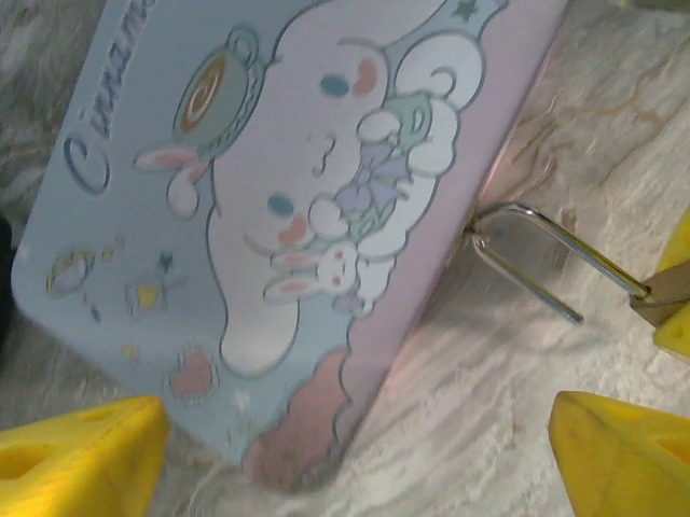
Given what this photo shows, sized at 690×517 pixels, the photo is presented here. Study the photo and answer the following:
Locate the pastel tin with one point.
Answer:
(271,215)

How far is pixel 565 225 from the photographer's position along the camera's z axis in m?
0.16

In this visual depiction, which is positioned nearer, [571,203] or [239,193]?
[239,193]

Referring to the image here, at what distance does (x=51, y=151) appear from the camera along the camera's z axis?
23.6cm

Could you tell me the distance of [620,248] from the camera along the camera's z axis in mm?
157

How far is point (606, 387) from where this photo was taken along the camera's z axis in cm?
15.9

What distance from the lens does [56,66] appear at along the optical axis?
0.772 ft

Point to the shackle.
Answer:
(568, 240)

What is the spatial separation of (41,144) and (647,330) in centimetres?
31.1

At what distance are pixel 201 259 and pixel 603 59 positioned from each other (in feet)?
0.54

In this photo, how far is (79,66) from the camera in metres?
0.23

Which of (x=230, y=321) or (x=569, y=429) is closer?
(x=569, y=429)

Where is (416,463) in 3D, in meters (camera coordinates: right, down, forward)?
(0.028, 0.087, 0.179)

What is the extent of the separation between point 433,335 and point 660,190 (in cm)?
10.0

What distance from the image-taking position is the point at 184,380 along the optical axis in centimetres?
12.7

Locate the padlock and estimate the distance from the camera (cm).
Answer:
[660,294], 12.1 cm

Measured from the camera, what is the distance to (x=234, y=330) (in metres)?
0.12

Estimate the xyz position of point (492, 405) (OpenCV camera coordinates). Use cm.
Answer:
(5.7, 5.9, 17.1)

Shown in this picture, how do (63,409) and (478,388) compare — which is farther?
(63,409)

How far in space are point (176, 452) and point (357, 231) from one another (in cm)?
17.3
